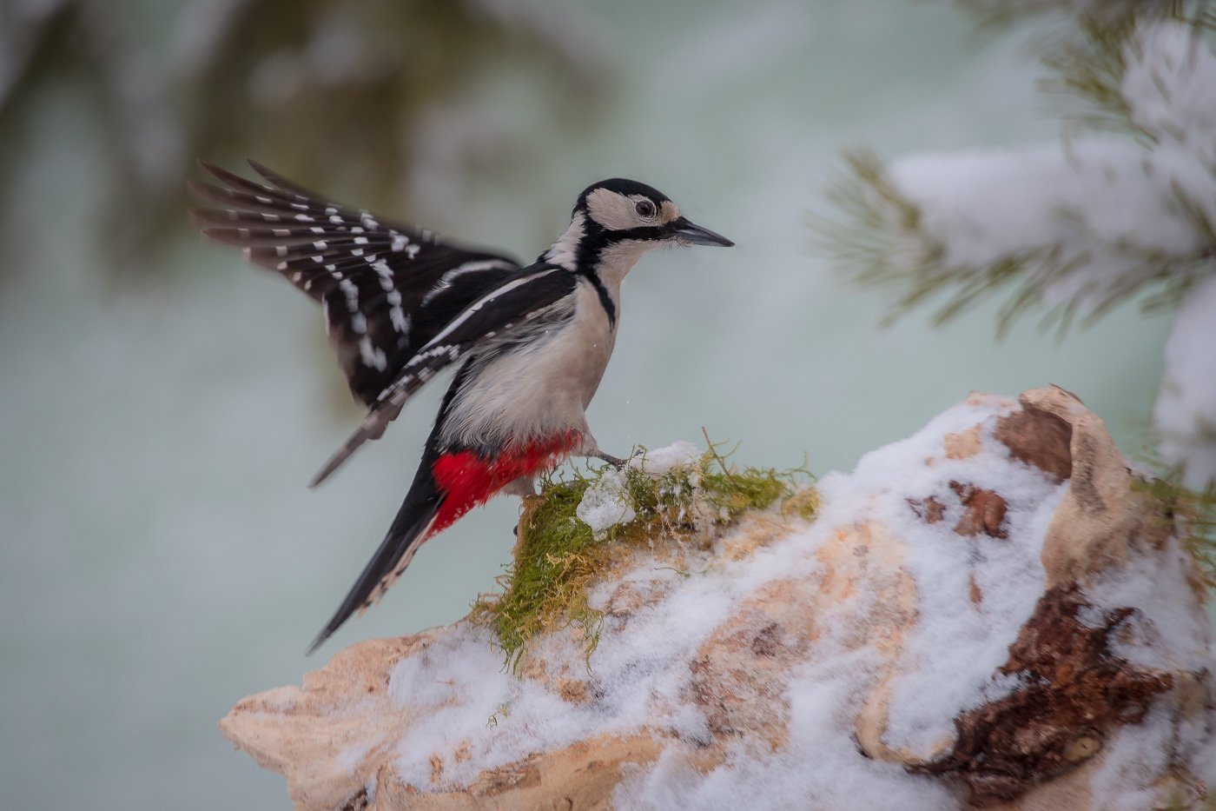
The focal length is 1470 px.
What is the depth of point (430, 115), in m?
0.669
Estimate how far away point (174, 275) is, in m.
0.733
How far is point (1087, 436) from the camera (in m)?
0.415
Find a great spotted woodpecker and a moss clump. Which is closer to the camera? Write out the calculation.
Great spotted woodpecker: pixel (446, 325), depth ~ 55.2 cm
Moss clump: pixel (587, 555), depth ~ 48.8 cm
Compare the depths: 48.8 < 55.2
Closer to the camera: moss clump
